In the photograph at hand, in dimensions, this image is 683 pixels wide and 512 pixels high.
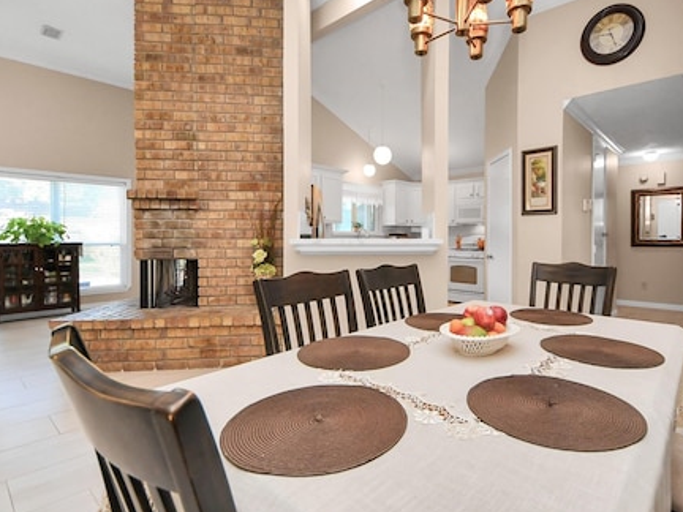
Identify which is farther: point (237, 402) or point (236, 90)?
point (236, 90)

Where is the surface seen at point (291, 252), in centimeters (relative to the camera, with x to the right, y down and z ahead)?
(-33, -4, 298)

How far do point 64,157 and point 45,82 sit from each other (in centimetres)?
90

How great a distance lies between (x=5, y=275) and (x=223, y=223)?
3.21 meters

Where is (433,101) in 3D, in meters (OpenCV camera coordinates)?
(0.71, -1.15, 2.88)

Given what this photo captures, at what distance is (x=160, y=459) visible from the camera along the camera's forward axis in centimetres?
38

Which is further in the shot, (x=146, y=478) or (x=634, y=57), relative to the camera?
(x=634, y=57)

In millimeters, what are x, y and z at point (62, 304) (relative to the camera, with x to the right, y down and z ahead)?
(-3314, 565, 5526)

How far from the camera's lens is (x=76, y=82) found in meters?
5.66

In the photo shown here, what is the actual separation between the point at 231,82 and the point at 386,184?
156 inches

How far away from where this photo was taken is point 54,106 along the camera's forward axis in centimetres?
556

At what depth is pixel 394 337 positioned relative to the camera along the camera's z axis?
1365mm

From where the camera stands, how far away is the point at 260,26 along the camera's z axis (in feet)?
11.3

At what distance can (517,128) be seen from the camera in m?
3.50

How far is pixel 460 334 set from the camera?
3.64 feet

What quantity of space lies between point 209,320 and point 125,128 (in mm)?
4098

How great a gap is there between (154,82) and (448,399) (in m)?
3.58

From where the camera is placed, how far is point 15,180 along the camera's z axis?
551cm

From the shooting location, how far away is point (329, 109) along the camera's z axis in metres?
6.35

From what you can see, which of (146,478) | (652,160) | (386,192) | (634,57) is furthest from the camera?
(386,192)

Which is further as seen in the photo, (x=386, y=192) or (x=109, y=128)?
(x=386, y=192)

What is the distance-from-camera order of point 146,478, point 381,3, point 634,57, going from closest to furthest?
point 146,478 < point 634,57 < point 381,3

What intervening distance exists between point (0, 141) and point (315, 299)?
5.51m
